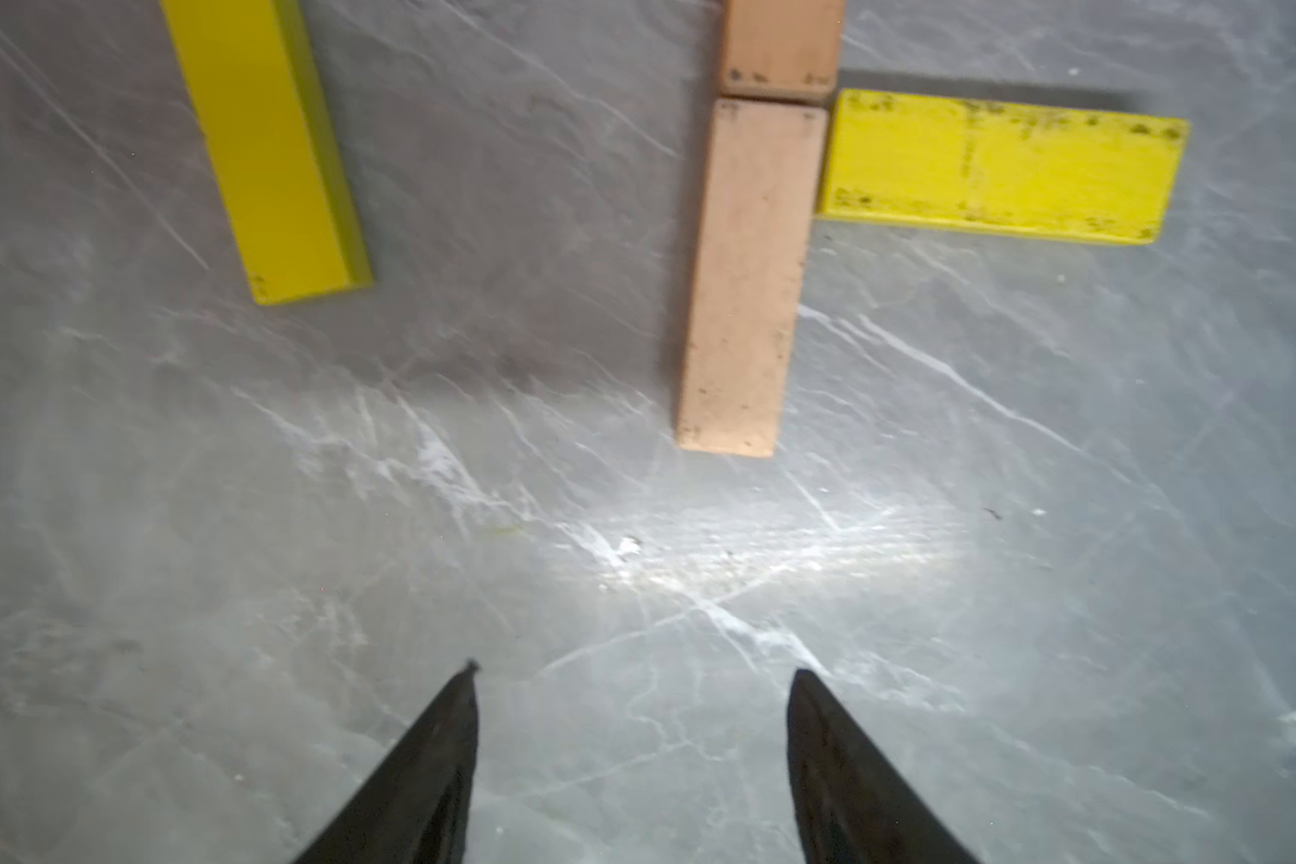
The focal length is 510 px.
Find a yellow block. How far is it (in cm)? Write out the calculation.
Position in the image: (936, 163)
Opposite edges: (828, 152), (1172, 183)
Apparent size = √((1172 − 828)² + (183 − 152)²) = 345 px
True size ≈ 8.8 cm
Distance = focal length × true size / apparent size = 510 × 8.8 / 345 = 13.0 cm
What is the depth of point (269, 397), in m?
0.166
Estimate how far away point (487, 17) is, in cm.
14.1
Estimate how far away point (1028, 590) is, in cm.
17.1
